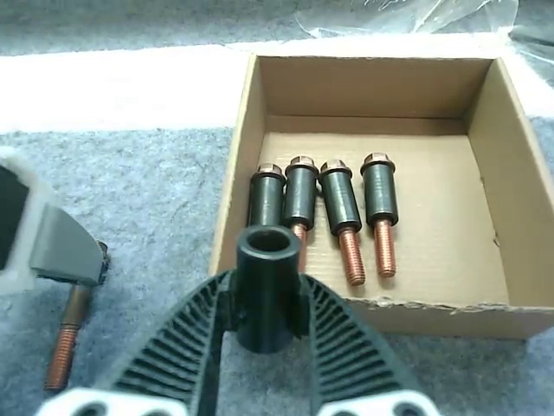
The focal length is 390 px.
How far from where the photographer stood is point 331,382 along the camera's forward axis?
8.2 cm

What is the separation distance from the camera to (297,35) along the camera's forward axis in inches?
13.24

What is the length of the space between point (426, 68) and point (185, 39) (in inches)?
8.09

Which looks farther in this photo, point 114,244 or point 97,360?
point 114,244

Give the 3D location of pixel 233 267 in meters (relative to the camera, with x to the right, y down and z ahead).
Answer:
(-0.026, 0.028, 0.187)

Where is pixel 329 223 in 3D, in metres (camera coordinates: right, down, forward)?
(0.024, 0.008, 0.222)

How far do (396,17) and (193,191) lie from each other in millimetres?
235

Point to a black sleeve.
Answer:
[269,251]

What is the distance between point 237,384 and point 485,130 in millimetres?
203

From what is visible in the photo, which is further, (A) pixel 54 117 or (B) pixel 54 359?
(A) pixel 54 117

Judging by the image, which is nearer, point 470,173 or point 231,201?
point 231,201

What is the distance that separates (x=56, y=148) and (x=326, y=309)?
0.806 ft

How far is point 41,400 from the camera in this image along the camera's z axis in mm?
183

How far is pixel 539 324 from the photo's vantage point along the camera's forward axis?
0.17 meters

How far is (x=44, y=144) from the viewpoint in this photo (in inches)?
10.73

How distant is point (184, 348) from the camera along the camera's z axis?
0.299 feet

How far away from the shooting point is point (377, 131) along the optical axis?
0.27 meters

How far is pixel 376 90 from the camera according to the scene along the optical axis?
0.26 m
